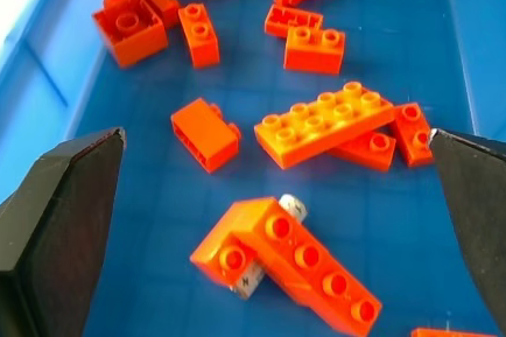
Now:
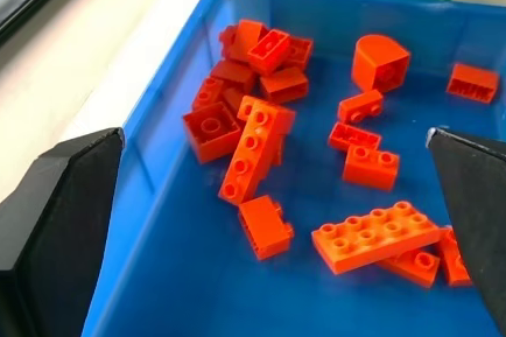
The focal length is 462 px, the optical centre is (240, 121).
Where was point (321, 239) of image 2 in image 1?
[264, 132]
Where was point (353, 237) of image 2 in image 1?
[300, 125]
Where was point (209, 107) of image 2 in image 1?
[123, 2]
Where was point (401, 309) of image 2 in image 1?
[357, 197]
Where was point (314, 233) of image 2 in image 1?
[256, 127]
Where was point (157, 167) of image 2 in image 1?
[66, 74]
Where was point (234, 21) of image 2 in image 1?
out of view
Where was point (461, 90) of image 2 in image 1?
out of view
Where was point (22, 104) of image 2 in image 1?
out of view
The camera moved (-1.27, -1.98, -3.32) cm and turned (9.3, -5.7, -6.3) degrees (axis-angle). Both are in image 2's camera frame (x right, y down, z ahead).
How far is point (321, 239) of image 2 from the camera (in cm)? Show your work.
In image 1: (264, 132)
Lens distortion: small
Without the rotation = (264, 132) rotated by (-9.3, 5.7, 6.3) degrees = (306, 214)
Parallax in y = 214 - 239 = -25 px
Pixels from centre = 214 - 121 = 93 px
Depth = (focal length * move down - pixels from centre * move ahead) / parallax = (462 * (-1.98) - 93 * (-3.32)) / (-25) = (-914.76 - (-308.76)) / (-25) = -606 / (-25) = 24.2 cm
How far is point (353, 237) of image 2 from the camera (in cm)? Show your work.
In image 1: (300, 125)
Lens distortion: small
Without the rotation = (300, 125) rotated by (-9.3, 5.7, 6.3) degrees = (344, 211)
Parallax in y = 211 - 237 = -26 px
Pixels from centre = 211 - 121 = 90 px
Depth = (focal length * move down - pixels from centre * move ahead) / parallax = (462 * (-1.98) - 90 * (-3.32)) / (-26) = (-914.76 - (-298.8)) / (-26) = -615.96 / (-26) = 23.7 cm
